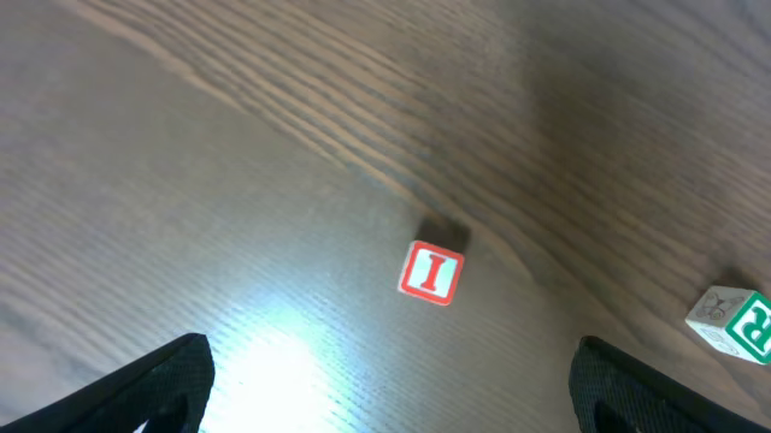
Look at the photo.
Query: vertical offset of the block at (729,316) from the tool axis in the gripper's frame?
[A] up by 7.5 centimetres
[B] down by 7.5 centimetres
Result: [B]
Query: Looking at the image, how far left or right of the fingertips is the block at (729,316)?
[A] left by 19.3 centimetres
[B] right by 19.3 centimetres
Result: [B]
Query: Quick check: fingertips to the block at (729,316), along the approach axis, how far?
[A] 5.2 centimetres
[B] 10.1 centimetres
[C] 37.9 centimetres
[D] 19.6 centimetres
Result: [B]
